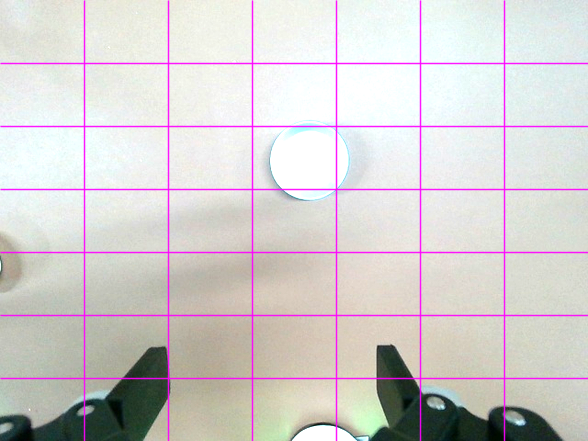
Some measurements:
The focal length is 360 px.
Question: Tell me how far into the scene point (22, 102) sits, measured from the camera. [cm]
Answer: 59.5 cm

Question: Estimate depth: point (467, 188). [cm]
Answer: 58.8 cm

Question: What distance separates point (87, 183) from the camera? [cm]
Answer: 61.8 cm

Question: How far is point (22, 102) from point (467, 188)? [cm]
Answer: 76.1 cm

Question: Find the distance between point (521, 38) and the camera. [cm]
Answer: 53.6 cm

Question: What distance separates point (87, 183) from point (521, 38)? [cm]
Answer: 74.3 cm

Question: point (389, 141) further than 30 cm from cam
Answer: Yes

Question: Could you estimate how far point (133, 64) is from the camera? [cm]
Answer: 57.4 cm

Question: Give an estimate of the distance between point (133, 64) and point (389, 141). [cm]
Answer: 43.4 cm

